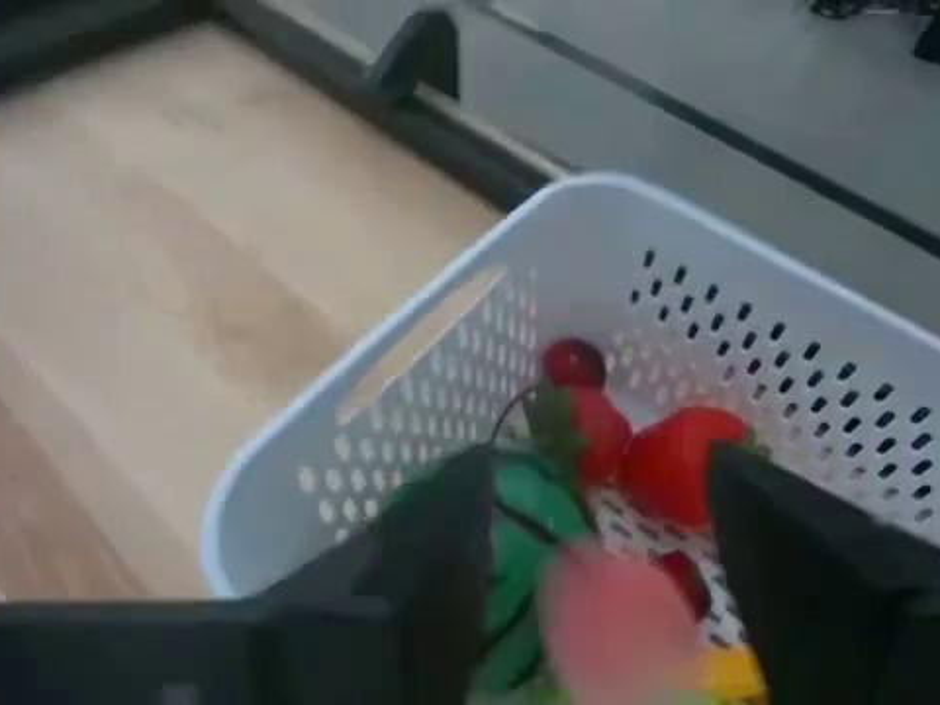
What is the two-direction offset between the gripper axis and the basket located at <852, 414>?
right by 8.6cm; down by 3.1cm
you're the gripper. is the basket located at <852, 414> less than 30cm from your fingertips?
yes
